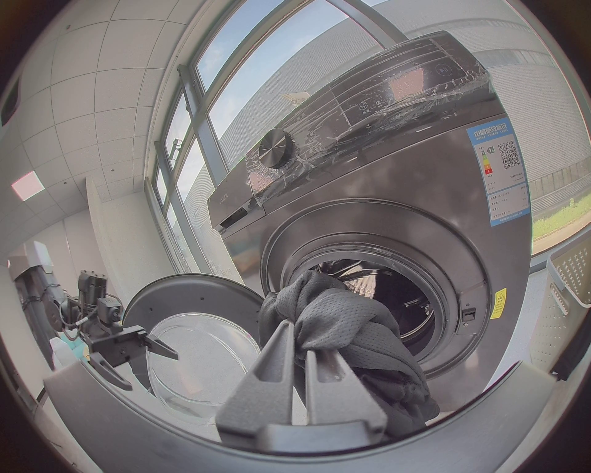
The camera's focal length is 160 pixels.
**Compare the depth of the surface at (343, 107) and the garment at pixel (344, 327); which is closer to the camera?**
the garment at pixel (344, 327)

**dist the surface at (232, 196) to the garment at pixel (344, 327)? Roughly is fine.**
32 centimetres

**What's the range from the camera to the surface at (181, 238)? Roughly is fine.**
266 centimetres

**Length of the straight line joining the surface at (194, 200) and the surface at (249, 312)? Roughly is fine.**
210 centimetres

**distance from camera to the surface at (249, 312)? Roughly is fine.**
34 centimetres

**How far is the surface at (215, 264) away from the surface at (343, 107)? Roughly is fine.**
238 centimetres

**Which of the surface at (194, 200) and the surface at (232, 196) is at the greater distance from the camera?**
the surface at (194, 200)

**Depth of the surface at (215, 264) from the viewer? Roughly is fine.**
213 centimetres

